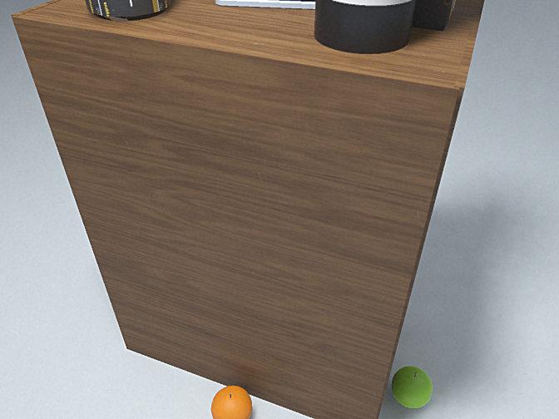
<question>The point at (525, 171) nearer to the lens than the point at (124, 342)? Answer yes or no.</question>
<answer>No.</answer>
<question>If I'm looking through this camera, how far away is the point at (209, 336)?</question>
<answer>69.8 cm.</answer>
<question>From the camera, how far is the point at (290, 34)?</question>
<answer>44.2 cm.</answer>
<question>If I'm looking through this camera, how far away is the point at (468, 4)?</question>
<answer>52.1 cm.</answer>
<question>Of the point at (527, 199) and the point at (353, 384), is the latter farther from the camera? Answer yes or no.</question>
<answer>No.</answer>
